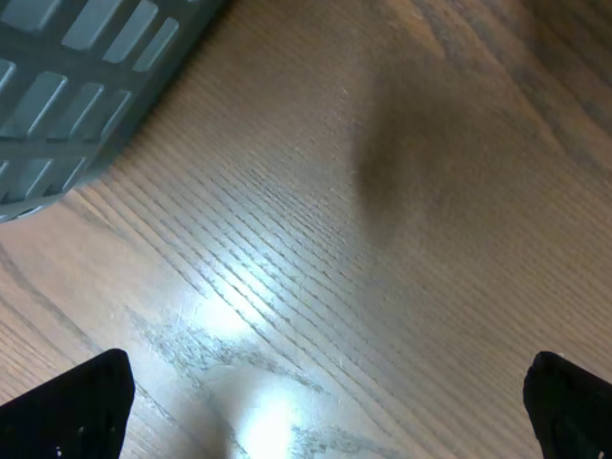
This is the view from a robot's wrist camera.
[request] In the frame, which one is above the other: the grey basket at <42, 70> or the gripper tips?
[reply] the grey basket at <42, 70>
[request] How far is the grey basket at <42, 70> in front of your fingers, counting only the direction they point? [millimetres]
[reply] 62
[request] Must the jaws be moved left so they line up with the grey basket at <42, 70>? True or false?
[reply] true
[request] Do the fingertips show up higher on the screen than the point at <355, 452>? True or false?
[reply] true
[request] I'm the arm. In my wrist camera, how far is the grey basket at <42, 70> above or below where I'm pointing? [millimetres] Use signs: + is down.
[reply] -61
